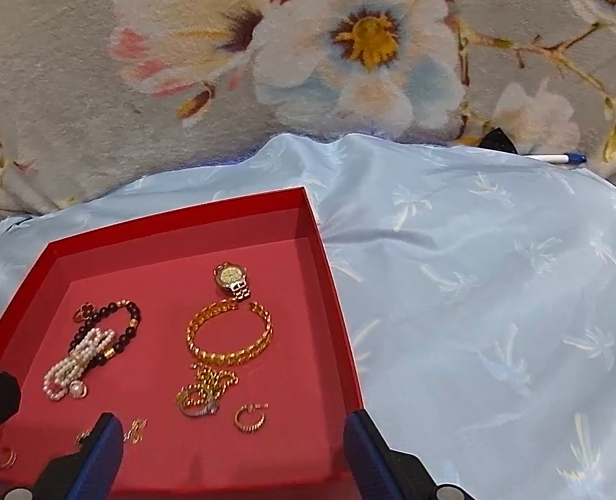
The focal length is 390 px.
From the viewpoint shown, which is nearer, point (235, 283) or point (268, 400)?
point (268, 400)

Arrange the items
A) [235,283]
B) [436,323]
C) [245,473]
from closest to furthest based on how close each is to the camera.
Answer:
[245,473] → [436,323] → [235,283]

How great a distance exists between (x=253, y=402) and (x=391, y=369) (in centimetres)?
8.4

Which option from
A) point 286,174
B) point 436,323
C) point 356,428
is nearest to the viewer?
point 356,428

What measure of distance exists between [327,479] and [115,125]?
1.436ft

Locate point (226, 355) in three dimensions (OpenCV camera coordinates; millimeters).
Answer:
(-50, 65, 232)

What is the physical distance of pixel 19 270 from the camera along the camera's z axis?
1.133 ft

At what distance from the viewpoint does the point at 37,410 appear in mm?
206

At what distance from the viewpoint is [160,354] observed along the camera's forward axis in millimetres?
245

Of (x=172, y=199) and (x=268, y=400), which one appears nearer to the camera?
(x=268, y=400)

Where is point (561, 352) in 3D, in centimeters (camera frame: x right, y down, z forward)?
(17.5, 5.8, 21.8)

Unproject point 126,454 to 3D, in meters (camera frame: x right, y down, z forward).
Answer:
(-0.101, 0.115, 0.182)

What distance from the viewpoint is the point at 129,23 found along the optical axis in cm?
32.5

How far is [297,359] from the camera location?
234mm

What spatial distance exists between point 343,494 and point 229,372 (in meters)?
0.115

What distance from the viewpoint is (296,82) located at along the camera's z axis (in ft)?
1.285

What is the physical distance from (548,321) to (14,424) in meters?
0.385

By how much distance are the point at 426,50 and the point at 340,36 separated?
9.0 cm

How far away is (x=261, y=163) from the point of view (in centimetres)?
41.4

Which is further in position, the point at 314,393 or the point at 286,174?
the point at 286,174

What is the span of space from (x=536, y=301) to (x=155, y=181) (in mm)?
414

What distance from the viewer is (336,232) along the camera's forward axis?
0.333 metres

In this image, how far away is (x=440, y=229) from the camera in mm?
312
